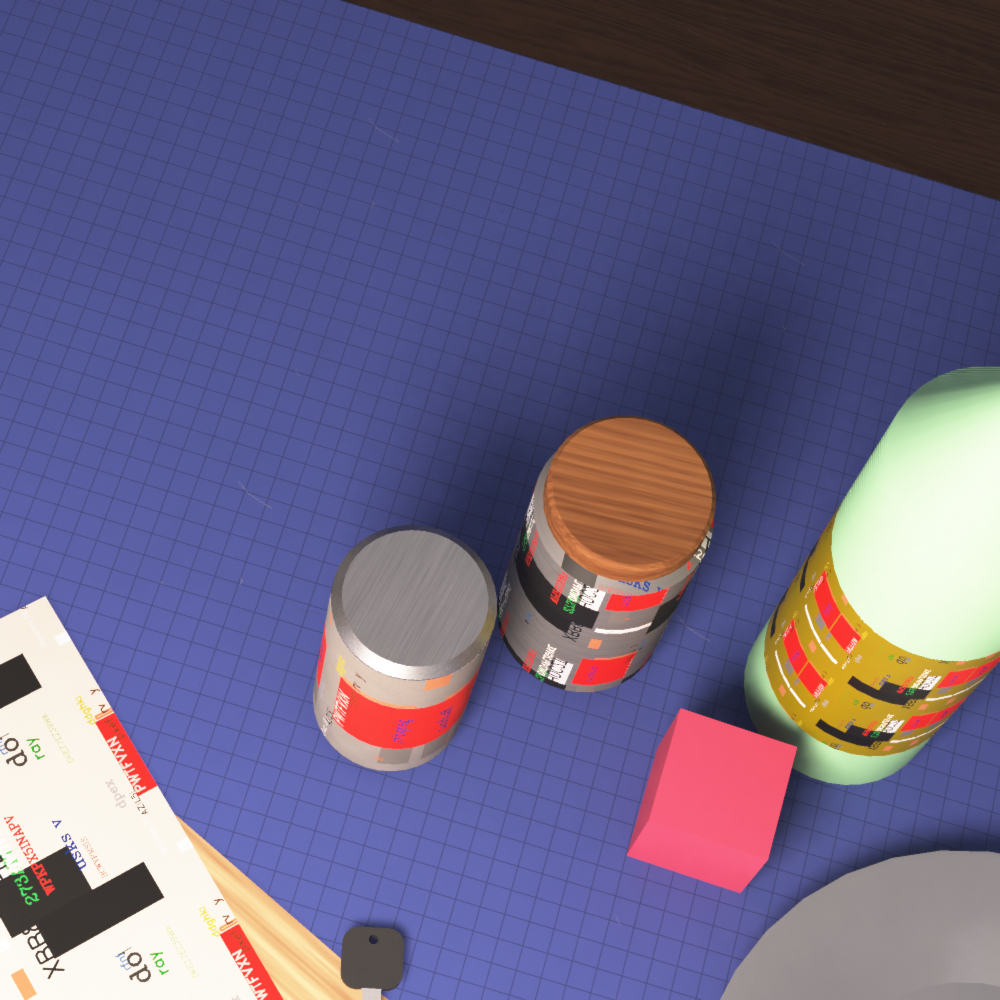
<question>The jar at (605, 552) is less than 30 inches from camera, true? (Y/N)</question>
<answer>N</answer>
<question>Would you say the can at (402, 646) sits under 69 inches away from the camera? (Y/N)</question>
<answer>Y</answer>
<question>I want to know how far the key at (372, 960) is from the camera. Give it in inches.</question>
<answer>In this image, the depth of the key at (372, 960) is roughly 40.0 inches.</answer>
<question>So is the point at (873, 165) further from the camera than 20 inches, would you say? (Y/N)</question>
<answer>Y</answer>
